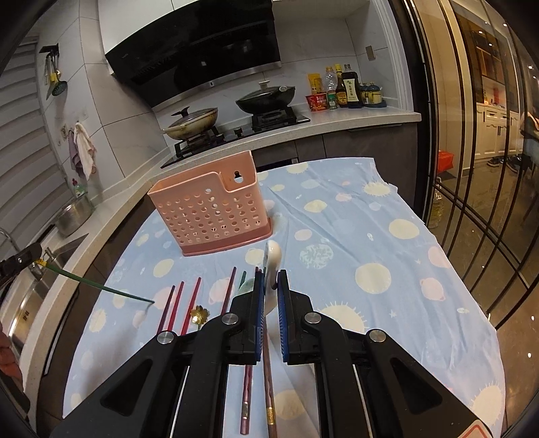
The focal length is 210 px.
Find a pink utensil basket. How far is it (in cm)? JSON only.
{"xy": [210, 206], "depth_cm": 32.7}
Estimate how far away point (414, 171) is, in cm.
90.0
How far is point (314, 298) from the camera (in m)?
0.25
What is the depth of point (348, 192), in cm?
42.7
